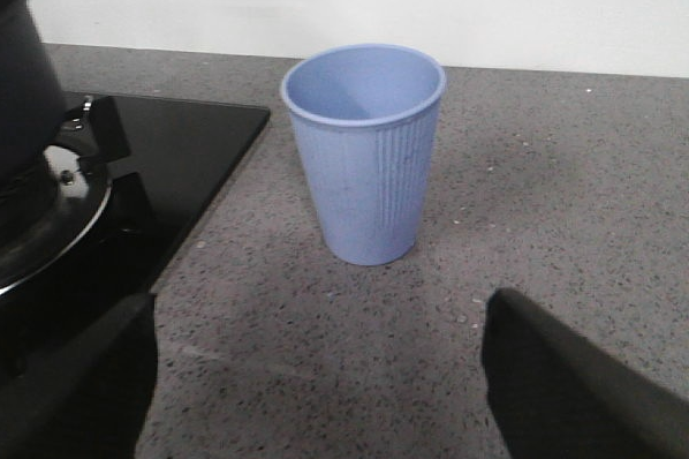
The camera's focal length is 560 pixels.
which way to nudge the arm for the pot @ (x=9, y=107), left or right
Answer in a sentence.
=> To bring the tool in line with the pot, nudge it left.
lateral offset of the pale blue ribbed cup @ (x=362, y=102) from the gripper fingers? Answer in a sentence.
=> The lateral offset of the pale blue ribbed cup from the gripper fingertips is 2.4 centimeters right.
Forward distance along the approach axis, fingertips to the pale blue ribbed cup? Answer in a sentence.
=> The axial distance from the jaws to the pale blue ribbed cup is 22.1 centimeters.
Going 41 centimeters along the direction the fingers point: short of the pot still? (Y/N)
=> N
